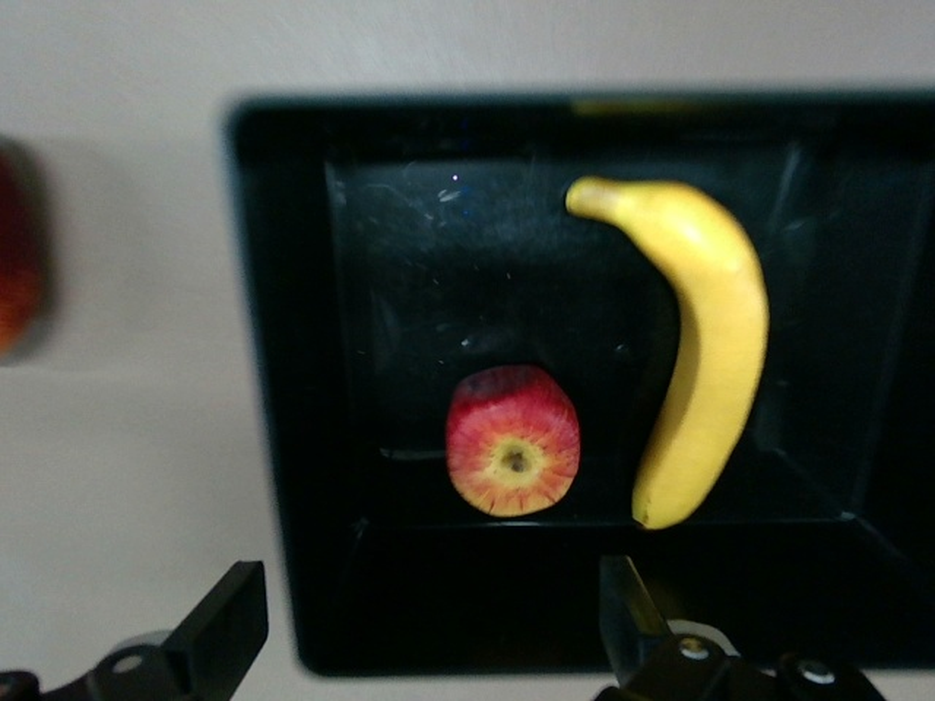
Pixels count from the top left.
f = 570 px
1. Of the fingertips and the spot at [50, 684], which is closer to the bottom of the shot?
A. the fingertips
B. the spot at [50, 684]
B
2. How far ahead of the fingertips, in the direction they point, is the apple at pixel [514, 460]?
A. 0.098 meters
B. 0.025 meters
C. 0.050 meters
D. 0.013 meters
A
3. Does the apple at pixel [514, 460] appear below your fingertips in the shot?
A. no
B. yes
A
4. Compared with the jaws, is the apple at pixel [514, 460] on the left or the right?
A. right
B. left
A
